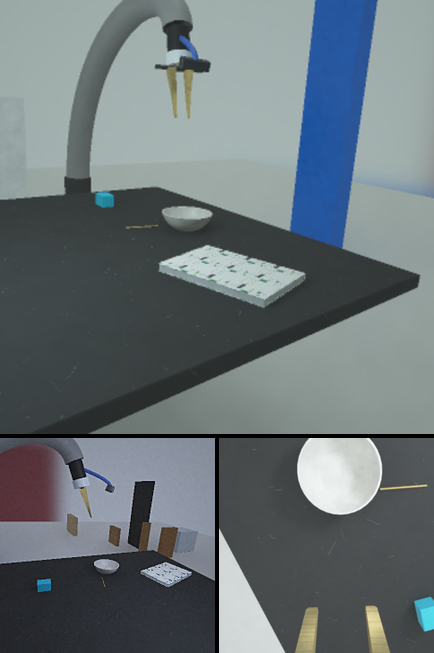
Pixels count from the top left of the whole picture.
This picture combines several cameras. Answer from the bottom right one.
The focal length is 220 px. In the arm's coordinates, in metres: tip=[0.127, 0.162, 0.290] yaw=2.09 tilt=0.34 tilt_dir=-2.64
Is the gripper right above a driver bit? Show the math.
Driver bit: pixel (403, 487)
Spot straight below the gripper: (339, 526)
Gap right in the image ≈ 0.109 m
Gap up in the image ≈ 0.066 m
Image right, in the arm's axes = (cos(yaw), sin(yaw)) = (cos(2.09), sin(2.09)) = (-0.496, 0.868)
Image up, in the arm's axes = (-sin(yaw), cos(yaw)) = (-0.868, -0.496)
Move = gap right × image right + gap up × image up = 0.109 × (-0.496, 0.868) + 0.066 × (-0.868, -0.496) = (-0.111, 0.062) m
Goal = tip + move = (0.127, 0.162) + (-0.111, 0.062) = (0.016, 0.224) m
Distance to move = √((-0.111)² + 0.062²) = 0.127 m
Lined up (within 0.02 m)? 0.127 ≥ 0.02, so no
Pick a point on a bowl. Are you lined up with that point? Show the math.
Bowl: pixel (339, 473)
Spot straight below the gripper: (339, 526)
Gap right in the image ≈ 0.003 m
Gap up in the image ≈ 0.088 m
Image right, in the arm's axes = (cos(yaw), sin(yaw)) = (cos(2.09), sin(2.09)) = (-0.496, 0.868)
Image up, in the arm's axes = (-sin(yaw), cos(yaw)) = (-0.868, -0.496)
Move = gap right × image right + gap up × image up = 0.003 × (-0.496, 0.868) + 0.088 × (-0.868, -0.496) = (-0.078, -0.041) m
Goal = tip + move = (0.127, 0.162) + (-0.078, -0.041) = (0.049, 0.121) m
Distance to move = √((-0.078)² + (-0.041)²) = 0.088 m
Lined up (within 0.02 m)? 0.088 ≥ 0.02, so no
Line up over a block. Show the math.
Block: pixel (428, 613)
Spot straight below the gripper: (339, 526)
Gap right in the image ≈ 0.160 m
Gap up in the image ≈ -0.159 m
Image right, in the arm's axes = (cos(yaw), sin(yaw)) = (cos(2.09), sin(2.09)) = (-0.496, 0.868)
Image up, in the arm's axes = (-sin(yaw), cos(yaw)) = (-0.868, -0.496)
Move = gap right × image right + gap up × image up = 0.160 × (-0.496, 0.868) + (-0.159) × (-0.868, -0.496) = (0.059, 0.218) m
Goal = tip + move = (0.127, 0.162) + (0.059, 0.218) = (0.186, 0.380) m
Distance to move = √(0.059² + 0.218²) = 0.226 m
Lined up before the move (within 0.02 m)? 0.226 ≥ 0.02, so no
